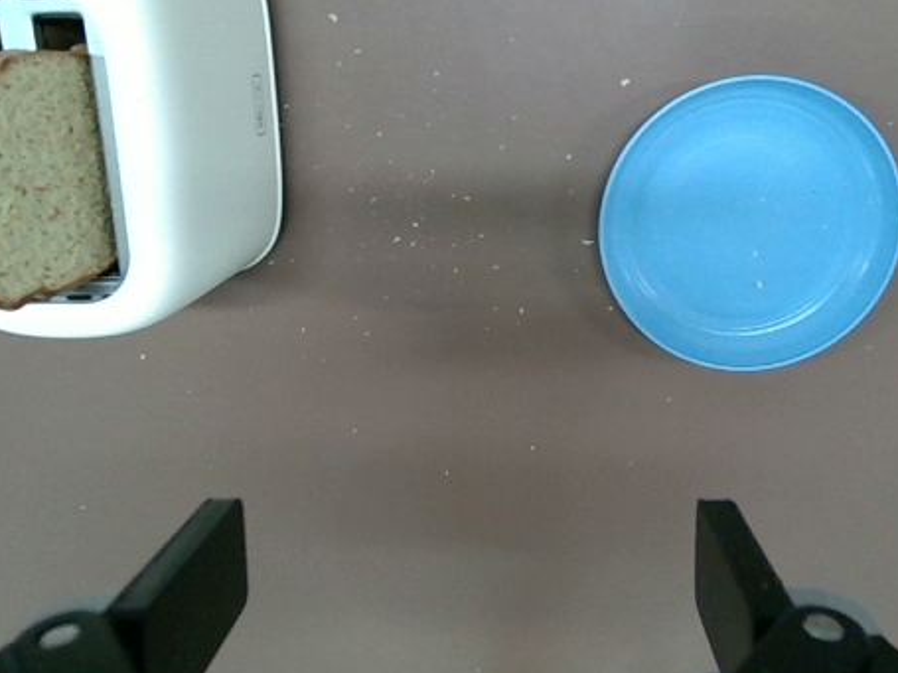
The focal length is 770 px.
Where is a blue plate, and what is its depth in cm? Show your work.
Position in the image: (754, 218)
Edge pixels: (752, 77), (752, 370)
Size in the image = 370 - 77 = 293 px
Actual size ~ 19.7 cm
Depth = focal length * actual size / size in the image = 770 * 19.7 / 293 = 51.8 cm
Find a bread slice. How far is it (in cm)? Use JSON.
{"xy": [4, 178], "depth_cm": 31.8}
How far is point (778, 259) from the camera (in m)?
0.520
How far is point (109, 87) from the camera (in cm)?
35.4
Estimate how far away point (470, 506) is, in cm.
58.1
